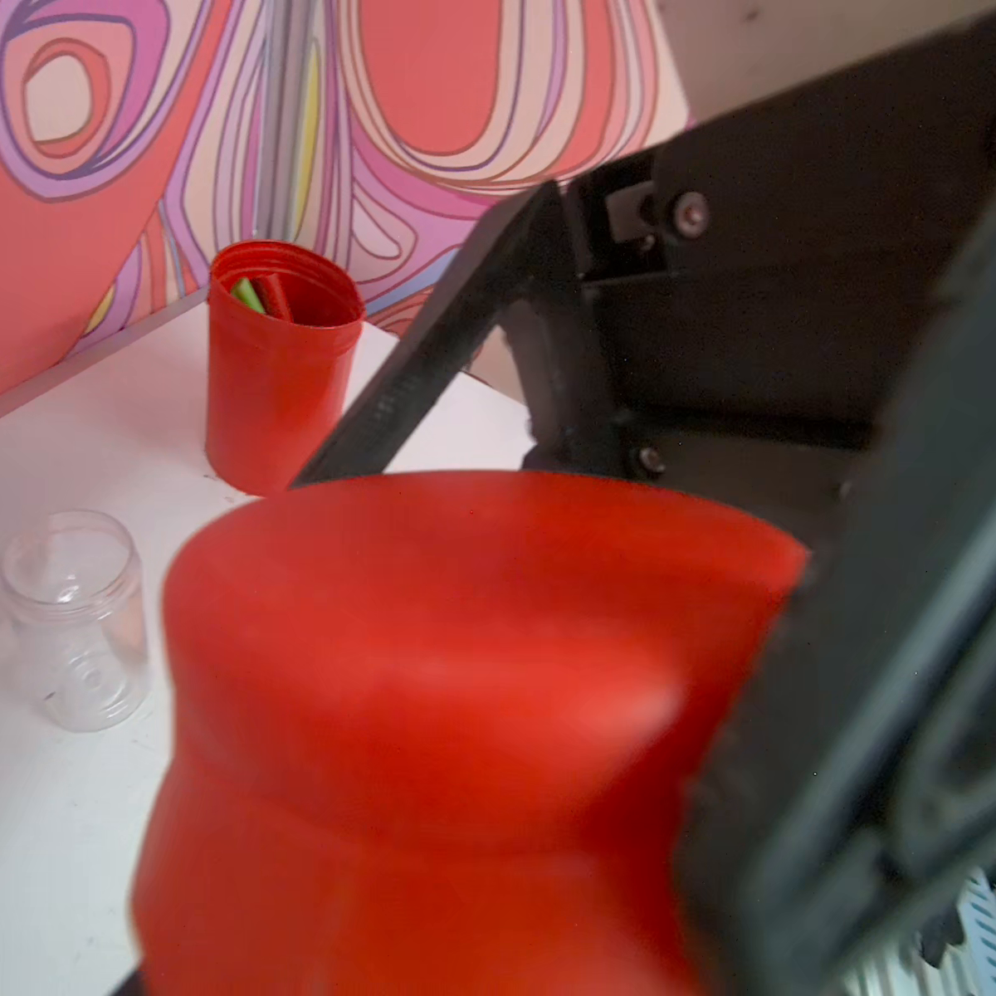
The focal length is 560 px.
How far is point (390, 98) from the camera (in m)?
0.598
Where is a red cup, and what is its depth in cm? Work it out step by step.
Position in the image: (277, 364)
Endpoints: (209, 367), (350, 369)
Size in pixels = √((350 - 209)² + (369 - 367)²) = 141 px
Actual size ≈ 9.8 cm
Depth = focal length · actual size / size in pixels = 560 · 9.8 / 141 = 38.9 cm
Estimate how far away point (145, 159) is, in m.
0.504
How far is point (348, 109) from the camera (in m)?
0.619
